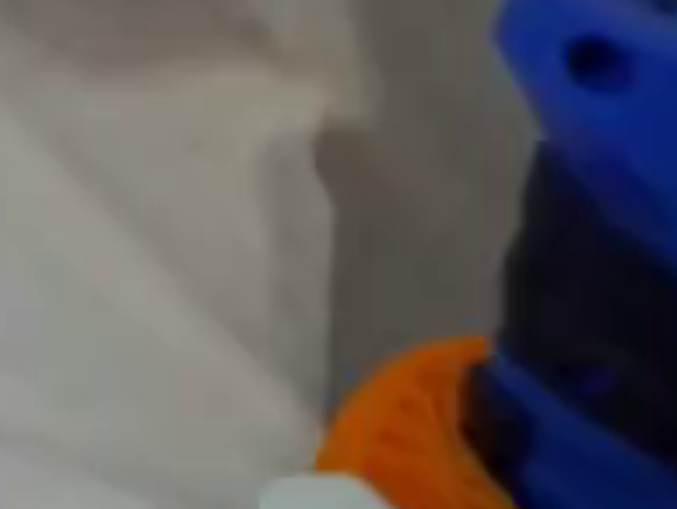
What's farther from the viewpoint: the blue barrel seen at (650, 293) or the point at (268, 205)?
the point at (268, 205)
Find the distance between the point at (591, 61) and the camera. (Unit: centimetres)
15.4 centimetres
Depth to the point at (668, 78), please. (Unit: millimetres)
150 millimetres
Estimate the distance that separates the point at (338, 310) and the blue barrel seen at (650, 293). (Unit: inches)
4.4 inches
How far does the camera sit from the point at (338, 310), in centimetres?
26.5 centimetres
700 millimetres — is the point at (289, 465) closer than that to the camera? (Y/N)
Y
